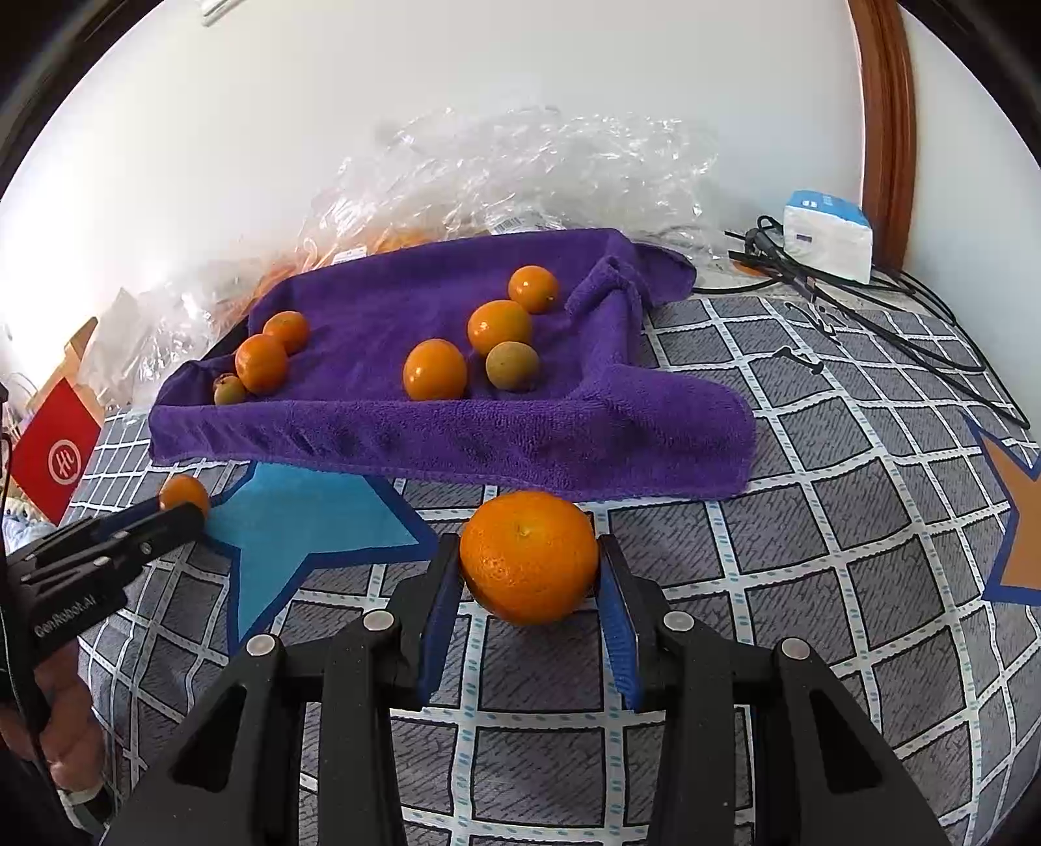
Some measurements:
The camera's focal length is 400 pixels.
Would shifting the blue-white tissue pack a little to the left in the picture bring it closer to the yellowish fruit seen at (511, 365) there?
yes

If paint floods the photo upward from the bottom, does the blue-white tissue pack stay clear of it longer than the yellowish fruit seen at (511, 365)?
yes

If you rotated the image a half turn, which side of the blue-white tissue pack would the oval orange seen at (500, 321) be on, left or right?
right

